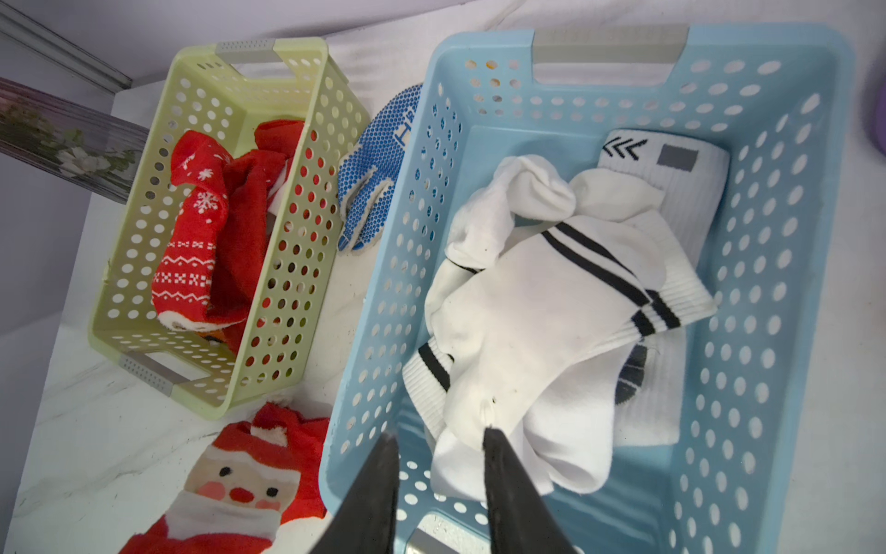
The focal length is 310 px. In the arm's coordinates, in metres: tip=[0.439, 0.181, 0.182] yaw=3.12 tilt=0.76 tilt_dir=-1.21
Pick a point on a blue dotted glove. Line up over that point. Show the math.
Blue dotted glove: pixel (370, 166)
Spot straight below the gripper: (489, 403)
Offset right in the picture ≈ -0.121 m
Offset up in the picture ≈ 0.189 m
Picture right, in the arm's axes = (cos(yaw), sin(yaw)) = (cos(3.12), sin(3.12)) = (-1.000, 0.022)
Picture up, in the arm's axes = (-sin(yaw), cos(yaw)) = (-0.022, -1.000)
Move = offset right * picture right + offset up * picture up = -0.121 * (-1.000, 0.022) + 0.189 * (-0.022, -1.000) = (0.117, -0.192) m
Goal = tip + move = (0.439, 0.181) + (0.117, -0.192) = (0.556, -0.011) m
Length of the move = sqrt(0.117^2 + (-0.192)^2) = 0.225 m
Already lined up (within 0.02 m)? 0.225 >= 0.02, so no
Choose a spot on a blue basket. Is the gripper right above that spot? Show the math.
Blue basket: pixel (755, 91)
Spot straight below the gripper: (489, 403)
Offset right in the picture ≈ 0.153 m
Offset up in the picture ≈ 0.160 m
Picture right, in the arm's axes = (cos(yaw), sin(yaw)) = (cos(3.12), sin(3.12)) = (-1.000, 0.022)
Picture up, in the arm's axes = (-sin(yaw), cos(yaw)) = (-0.022, -1.000)
Move = offset right * picture right + offset up * picture up = 0.153 * (-1.000, 0.022) + 0.160 * (-0.022, -1.000) = (-0.157, -0.157) m
Goal = tip + move = (0.439, 0.181) + (-0.157, -0.157) = (0.282, 0.024) m
Length of the move = sqrt((-0.157)^2 + (-0.157)^2) = 0.222 m
Lined up (within 0.02 m)? 0.222 >= 0.02, so no
